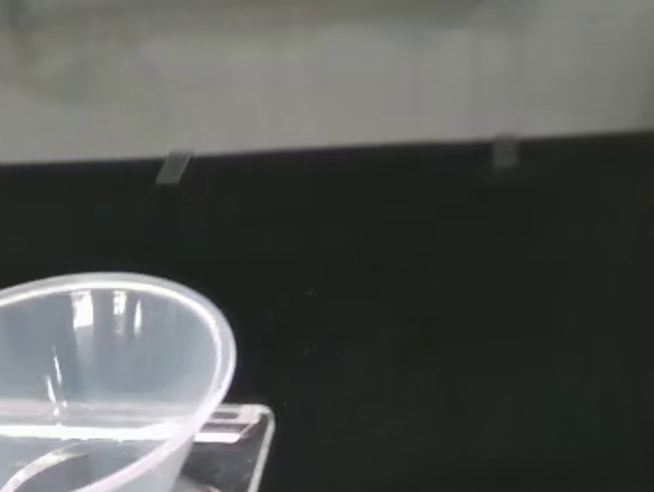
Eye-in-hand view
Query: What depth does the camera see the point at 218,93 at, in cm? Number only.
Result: 116.7
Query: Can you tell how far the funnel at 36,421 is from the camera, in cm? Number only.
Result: 29.2
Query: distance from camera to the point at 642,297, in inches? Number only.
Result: 24.7
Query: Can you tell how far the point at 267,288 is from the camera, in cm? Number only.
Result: 67.7
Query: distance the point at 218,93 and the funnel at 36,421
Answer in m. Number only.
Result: 0.901
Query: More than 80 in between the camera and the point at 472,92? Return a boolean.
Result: false
